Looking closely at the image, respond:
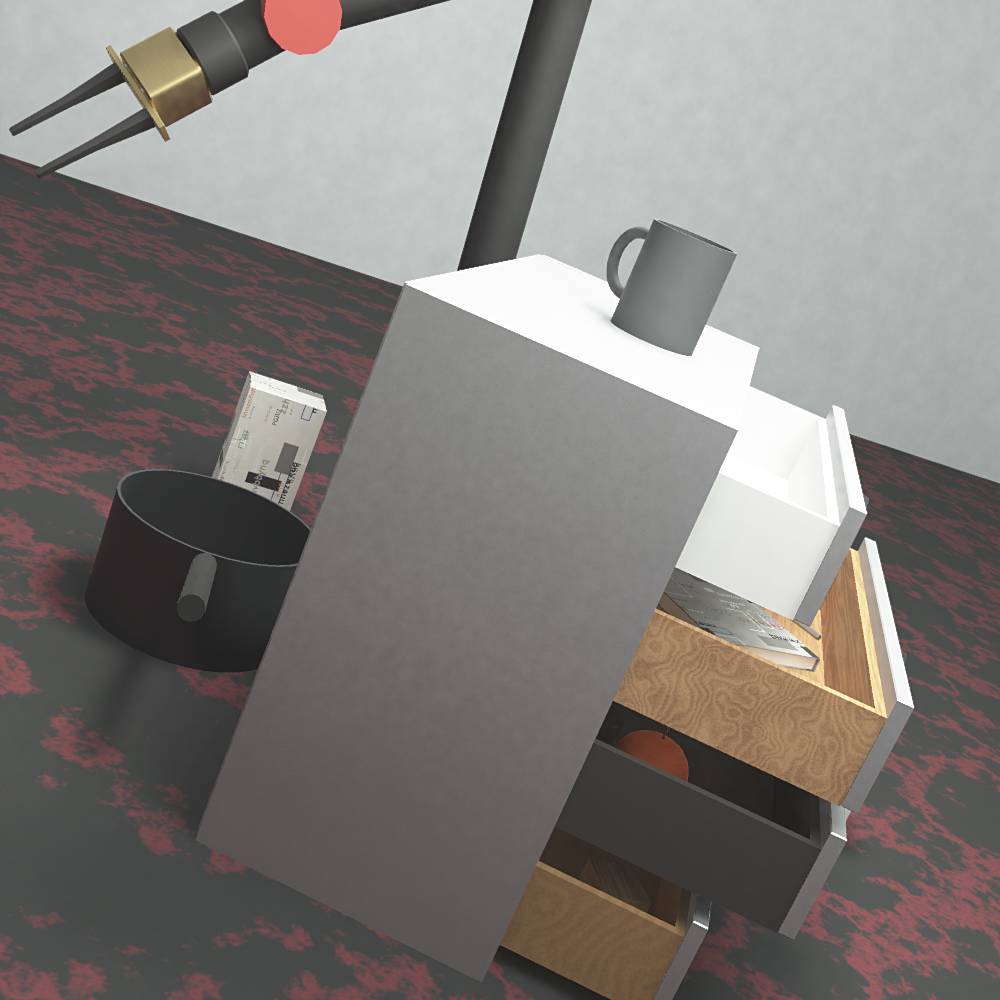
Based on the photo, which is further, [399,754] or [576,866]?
[576,866]

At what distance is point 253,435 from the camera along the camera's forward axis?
5.318 feet

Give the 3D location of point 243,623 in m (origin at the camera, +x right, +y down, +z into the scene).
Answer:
(-0.236, 0.113, 1.263)

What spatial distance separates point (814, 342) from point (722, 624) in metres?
3.127

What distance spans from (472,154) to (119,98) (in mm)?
887

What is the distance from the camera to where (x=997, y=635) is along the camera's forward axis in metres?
2.596

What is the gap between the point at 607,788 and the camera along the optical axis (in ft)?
3.195

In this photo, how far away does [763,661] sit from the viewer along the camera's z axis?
0.931m

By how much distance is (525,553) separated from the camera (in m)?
0.921

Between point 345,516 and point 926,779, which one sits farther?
point 926,779

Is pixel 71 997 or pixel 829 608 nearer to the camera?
pixel 71 997

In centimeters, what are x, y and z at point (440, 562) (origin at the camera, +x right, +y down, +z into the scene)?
(-4.0, 4.3, 93.5)

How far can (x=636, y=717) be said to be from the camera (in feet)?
4.011

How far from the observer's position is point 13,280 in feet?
7.329

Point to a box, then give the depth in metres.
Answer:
(271,438), 1.626 metres

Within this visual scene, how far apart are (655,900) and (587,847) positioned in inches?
2.98

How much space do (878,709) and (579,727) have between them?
0.203 metres

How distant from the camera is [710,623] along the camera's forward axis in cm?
115.0
